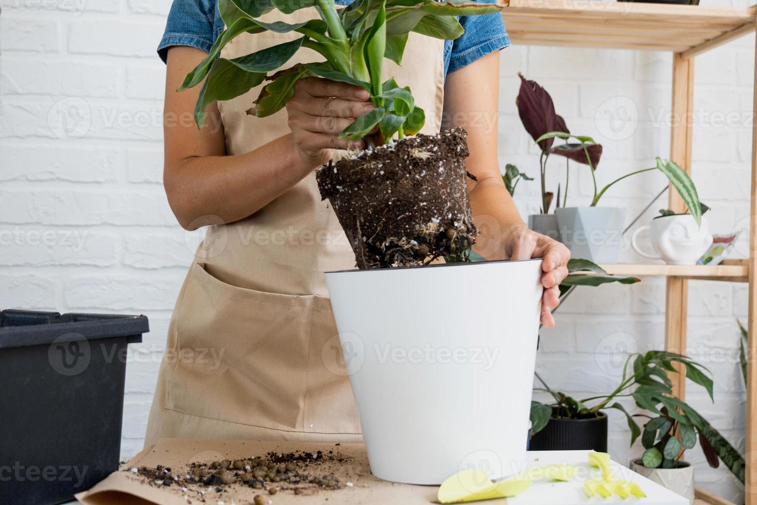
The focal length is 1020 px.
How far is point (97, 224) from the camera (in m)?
1.870
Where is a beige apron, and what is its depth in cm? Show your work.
Position in the image: (270, 292)
Opposite edges: (224, 437), (315, 11)
Size in pixels = √((315 − 224)² + (437 − 11)²) = 436 px
Physical size ≈ 56.7 cm
Distance from the camera = focal length × physical size / size in pixels = 1020 × 56.7 / 436 = 132.6 cm
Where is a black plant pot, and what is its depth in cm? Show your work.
Position in the image: (572, 435)
Opposite edges: (531, 440), (606, 430)
Size in pixels = √((606 − 531)² + (440 − 430)²) = 76 px
Physical size ≈ 13.3 cm
Distance from the camera = focal length × physical size / size in pixels = 1020 × 13.3 / 76 = 178.5 cm
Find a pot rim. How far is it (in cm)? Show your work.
Position in the image: (428, 266)
Opposite edges: (325, 272), (541, 259)
Size in pixels = √((541 − 325)² + (272 − 259)²) = 216 px
Physical size ≈ 21.5 cm
Distance from the camera = focal length × physical size / size in pixels = 1020 × 21.5 / 216 = 101.5 cm
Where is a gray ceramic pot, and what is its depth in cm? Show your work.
Position in the image: (592, 232)
Opposite edges: (557, 219), (622, 242)
Size in pixels = √((622 − 557)² + (242 − 219)²) = 69 px
Physical size ≈ 12.0 cm
Distance from the camera = focal length × physical size / size in pixels = 1020 × 12.0 / 69 = 177.4 cm
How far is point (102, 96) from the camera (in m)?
1.870
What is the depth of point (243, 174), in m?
1.224
